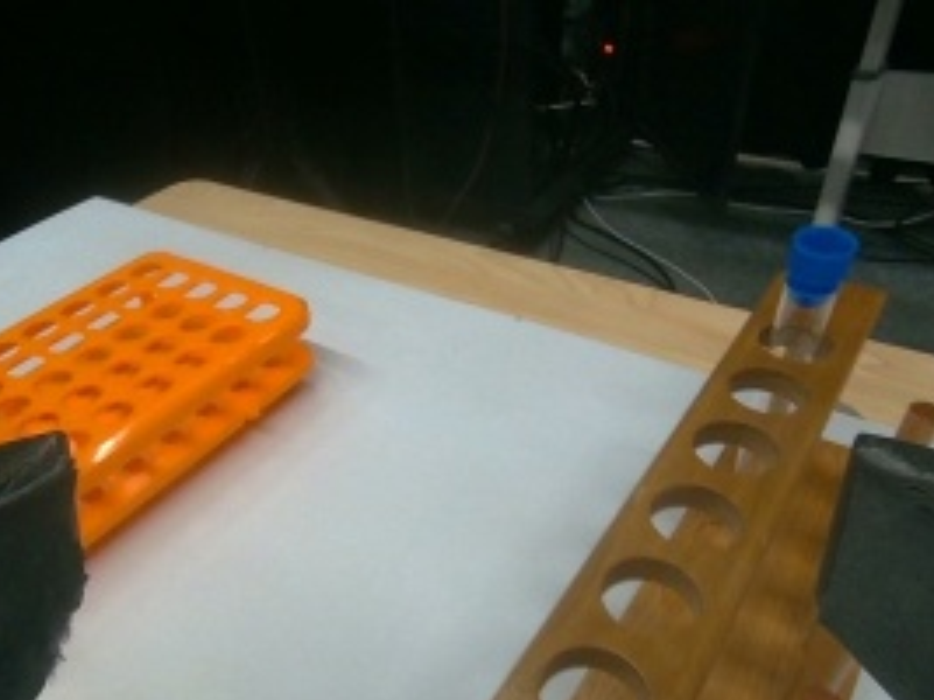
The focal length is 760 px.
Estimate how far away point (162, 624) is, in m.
0.290
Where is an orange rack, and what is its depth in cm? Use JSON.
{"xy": [162, 355], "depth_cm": 34.7}
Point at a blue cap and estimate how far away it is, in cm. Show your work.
Location: (827, 246)
Opposite edges: (801, 302), (831, 227)
Size in pixels = √((831 - 801)² + (302 - 227)²) = 81 px
True size ≈ 2.3 cm
Distance = focal length · true size / size in pixels = 760 · 2.3 / 81 = 21.6 cm
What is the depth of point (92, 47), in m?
1.301
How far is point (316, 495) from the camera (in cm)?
33.6
